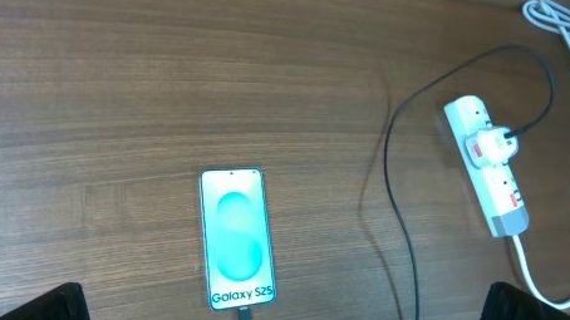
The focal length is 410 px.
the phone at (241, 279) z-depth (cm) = 42.5
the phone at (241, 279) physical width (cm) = 6.9
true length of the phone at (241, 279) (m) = 0.145
